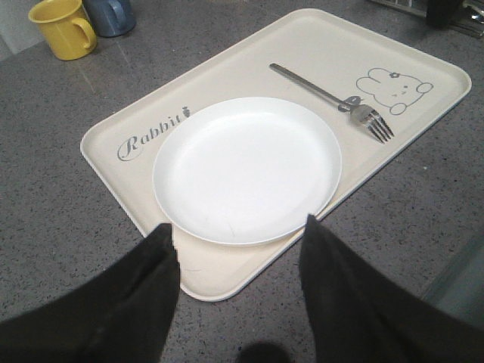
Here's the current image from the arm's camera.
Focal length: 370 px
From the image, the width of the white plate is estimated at 0.181 m.
